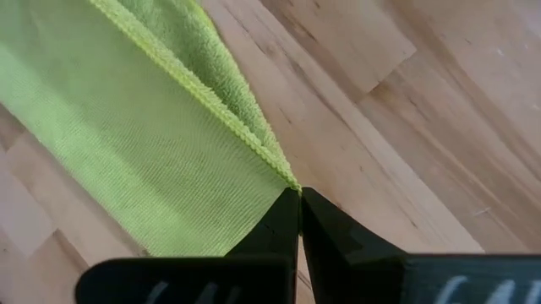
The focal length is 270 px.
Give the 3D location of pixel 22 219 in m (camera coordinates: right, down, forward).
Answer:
(-0.197, 0.052, 0.211)

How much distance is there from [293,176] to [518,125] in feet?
0.403

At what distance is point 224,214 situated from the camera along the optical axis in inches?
6.89

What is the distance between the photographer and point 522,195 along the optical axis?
146 mm

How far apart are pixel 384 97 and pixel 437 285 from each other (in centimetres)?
13.4

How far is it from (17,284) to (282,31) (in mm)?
283

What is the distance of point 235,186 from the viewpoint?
171 mm

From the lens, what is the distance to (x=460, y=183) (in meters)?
0.151

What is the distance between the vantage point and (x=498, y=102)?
0.470 ft

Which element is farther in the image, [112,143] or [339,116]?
[112,143]

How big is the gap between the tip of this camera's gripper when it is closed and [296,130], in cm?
6.4

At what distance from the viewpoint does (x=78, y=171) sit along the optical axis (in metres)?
0.194

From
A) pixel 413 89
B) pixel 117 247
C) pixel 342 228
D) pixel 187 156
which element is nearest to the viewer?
pixel 342 228

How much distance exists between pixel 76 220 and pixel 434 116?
0.251 metres

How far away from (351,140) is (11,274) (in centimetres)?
28.5

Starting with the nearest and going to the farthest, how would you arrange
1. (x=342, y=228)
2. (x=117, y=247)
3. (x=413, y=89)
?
1. (x=342, y=228)
2. (x=413, y=89)
3. (x=117, y=247)

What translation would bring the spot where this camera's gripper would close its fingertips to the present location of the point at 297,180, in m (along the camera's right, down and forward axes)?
(0.004, -0.002, 0.058)

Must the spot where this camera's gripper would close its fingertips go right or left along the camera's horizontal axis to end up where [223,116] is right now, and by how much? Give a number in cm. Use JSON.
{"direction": "left", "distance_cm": 4.1}

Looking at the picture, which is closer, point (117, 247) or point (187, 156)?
point (187, 156)

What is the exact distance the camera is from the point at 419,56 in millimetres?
148

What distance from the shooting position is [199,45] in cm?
16.3

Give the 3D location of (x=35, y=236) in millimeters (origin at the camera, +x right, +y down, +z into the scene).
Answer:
(-186, 65, 211)

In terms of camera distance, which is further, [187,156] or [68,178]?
[68,178]

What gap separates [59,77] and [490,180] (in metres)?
0.277

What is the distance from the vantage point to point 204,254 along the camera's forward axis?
184 mm

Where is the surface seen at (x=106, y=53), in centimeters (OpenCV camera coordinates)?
(-11.0, -6.5, 17.7)

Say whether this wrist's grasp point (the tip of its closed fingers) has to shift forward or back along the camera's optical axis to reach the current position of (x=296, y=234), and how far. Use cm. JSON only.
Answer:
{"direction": "back", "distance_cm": 4.0}
